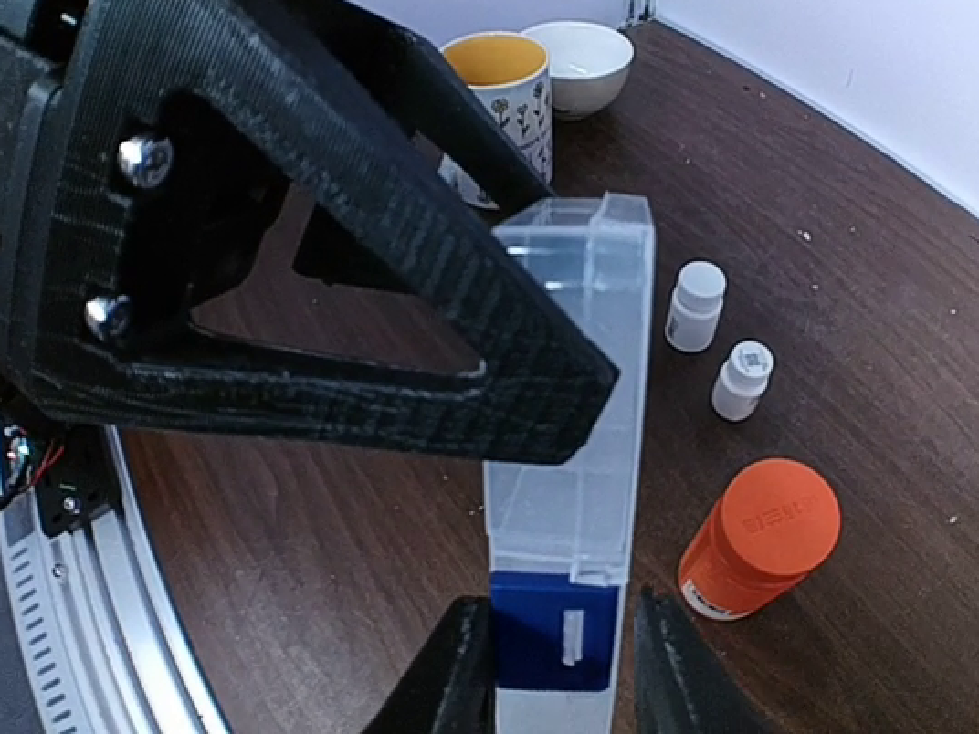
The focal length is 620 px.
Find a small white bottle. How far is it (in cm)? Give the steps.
Position in the image: (698, 296)
Endpoints: (671, 301), (721, 312)
Size in pixels = sqrt((721 - 671)**2 + (312 - 301)**2) = 51 px
Real size ~ 3.2 cm
Distance = focal length * real size / size in pixels = 620 * 3.2 / 51 = 38.9 cm
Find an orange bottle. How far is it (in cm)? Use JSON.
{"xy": [771, 532], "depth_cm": 22.4}
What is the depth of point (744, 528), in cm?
22.6
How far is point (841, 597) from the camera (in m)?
0.297
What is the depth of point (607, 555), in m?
0.088
